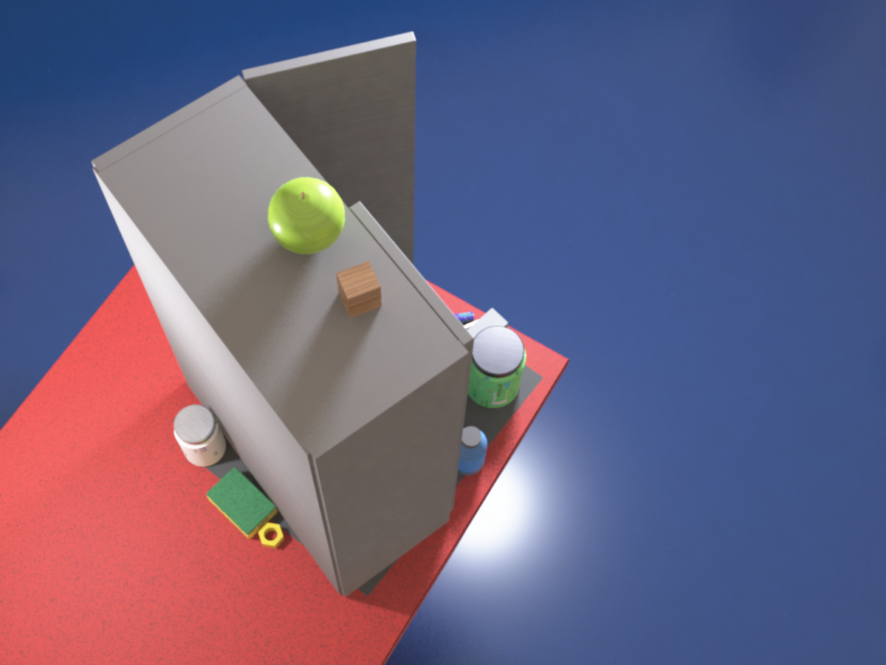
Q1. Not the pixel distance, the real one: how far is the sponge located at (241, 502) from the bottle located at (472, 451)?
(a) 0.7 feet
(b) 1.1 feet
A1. b

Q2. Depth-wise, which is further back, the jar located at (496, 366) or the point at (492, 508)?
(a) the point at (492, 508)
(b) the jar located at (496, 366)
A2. a

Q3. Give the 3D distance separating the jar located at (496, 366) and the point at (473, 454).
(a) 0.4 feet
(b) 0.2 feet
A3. a

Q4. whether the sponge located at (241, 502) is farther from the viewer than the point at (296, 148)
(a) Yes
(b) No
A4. a

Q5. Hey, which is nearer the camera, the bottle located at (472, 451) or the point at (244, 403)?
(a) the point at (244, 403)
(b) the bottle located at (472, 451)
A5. a

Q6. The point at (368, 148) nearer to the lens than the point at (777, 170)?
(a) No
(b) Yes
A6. b

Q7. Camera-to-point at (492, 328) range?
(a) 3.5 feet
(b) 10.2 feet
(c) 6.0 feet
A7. c

